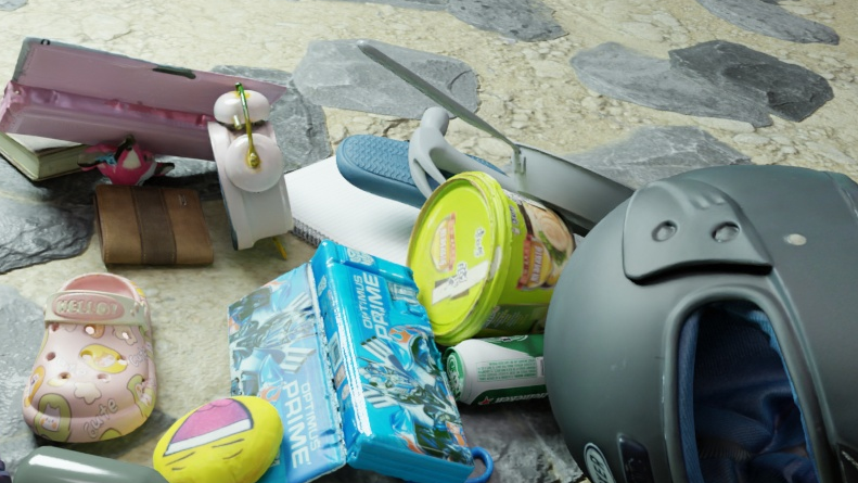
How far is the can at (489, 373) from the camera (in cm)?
80.9
